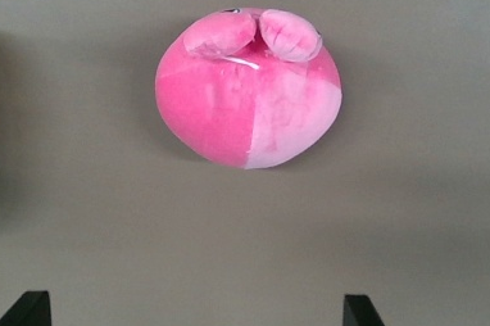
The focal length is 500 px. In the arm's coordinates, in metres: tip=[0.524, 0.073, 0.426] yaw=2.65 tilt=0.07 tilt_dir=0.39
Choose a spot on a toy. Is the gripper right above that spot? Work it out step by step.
Toy: at (248, 87)
Going straight down, the gripper lands at: (234, 136)
Offset right in the picture ≈ 0.013 m
Offset up in the picture ≈ 0.046 m
Picture right, in the arm's axes = (cos(yaw), sin(yaw)) = (cos(2.65), sin(2.65)) = (-0.882, 0.472)
Picture up, in the arm's axes = (-sin(yaw), cos(yaw)) = (-0.472, -0.882)
Move = offset right · picture right + offset up · picture up = 0.013 · (-0.882, 0.472) + 0.046 · (-0.472, -0.882) = (-0.033, -0.034) m
New position = tip + move = (0.524, 0.073) + (-0.033, -0.034) = (0.491, 0.039) m
Distance to move = √((-0.033)² + (-0.034)²) = 0.047 m
Lined up (within 0.02 m)? 0.047 ≥ 0.02, so no
